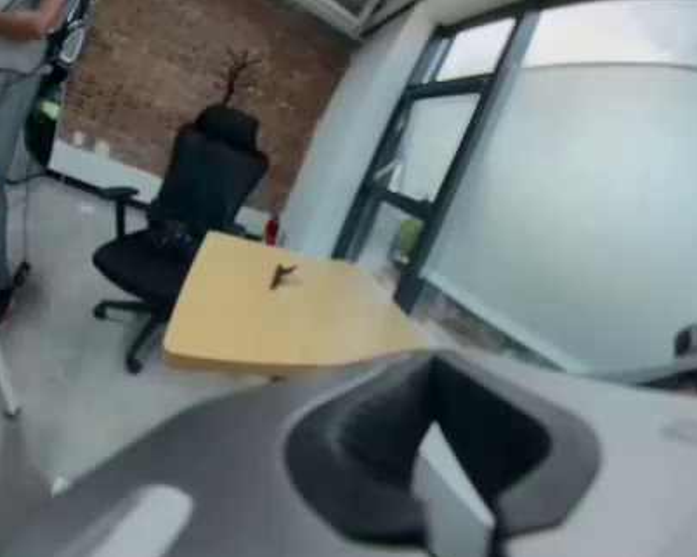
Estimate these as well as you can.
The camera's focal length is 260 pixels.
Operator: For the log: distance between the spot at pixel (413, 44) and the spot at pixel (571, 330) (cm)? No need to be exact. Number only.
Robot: 228
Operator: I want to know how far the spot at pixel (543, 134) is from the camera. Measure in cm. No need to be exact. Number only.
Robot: 82
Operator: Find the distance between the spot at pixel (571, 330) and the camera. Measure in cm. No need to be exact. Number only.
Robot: 71
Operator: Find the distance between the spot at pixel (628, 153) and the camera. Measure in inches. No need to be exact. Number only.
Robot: 20
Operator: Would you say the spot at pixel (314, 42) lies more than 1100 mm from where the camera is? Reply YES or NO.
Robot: YES.
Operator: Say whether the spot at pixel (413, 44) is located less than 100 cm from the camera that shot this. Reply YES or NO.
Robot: NO.
